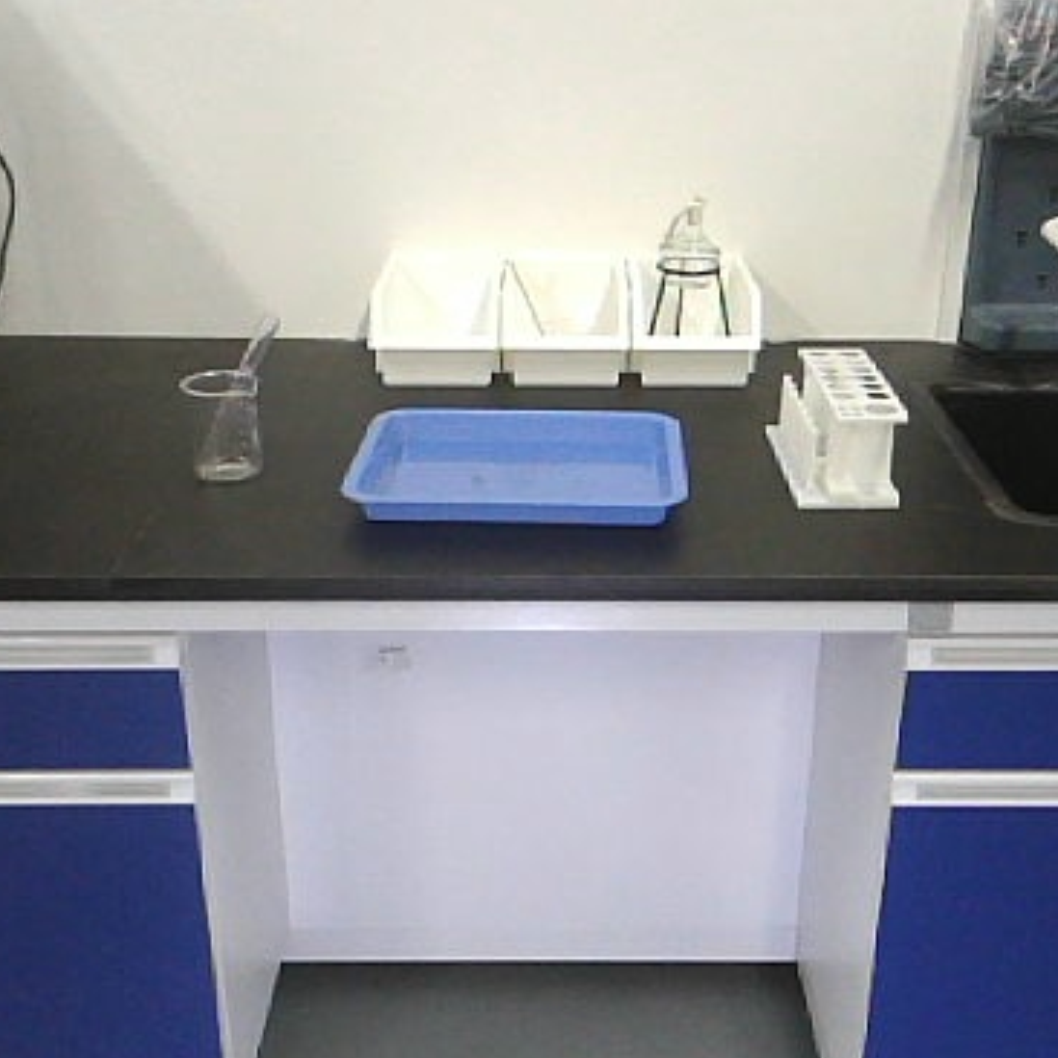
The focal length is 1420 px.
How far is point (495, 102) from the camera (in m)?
1.778
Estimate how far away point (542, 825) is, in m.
1.802
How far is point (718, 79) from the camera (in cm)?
178.9
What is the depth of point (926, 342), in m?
1.896
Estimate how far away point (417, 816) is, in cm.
179.0
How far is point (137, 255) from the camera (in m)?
1.897
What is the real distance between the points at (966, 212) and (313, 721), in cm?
104.9
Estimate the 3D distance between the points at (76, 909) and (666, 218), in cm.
108.9
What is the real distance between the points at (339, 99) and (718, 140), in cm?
48.2
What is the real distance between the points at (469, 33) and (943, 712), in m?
1.029
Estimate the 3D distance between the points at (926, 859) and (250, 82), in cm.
123.8
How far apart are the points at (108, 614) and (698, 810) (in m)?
0.803
